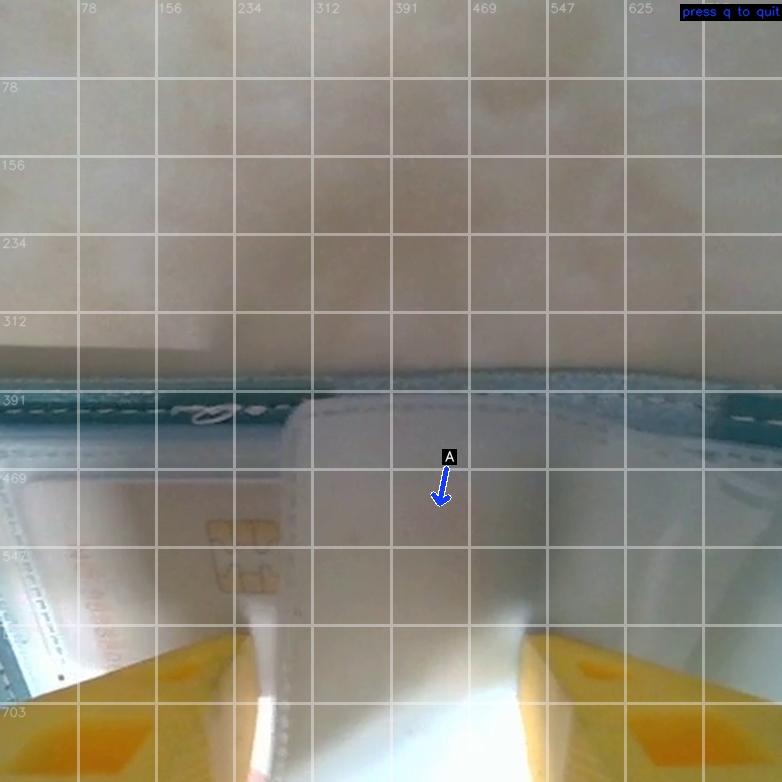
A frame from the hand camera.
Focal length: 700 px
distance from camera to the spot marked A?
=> 8.6 centimetres
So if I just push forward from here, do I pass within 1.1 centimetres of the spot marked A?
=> No
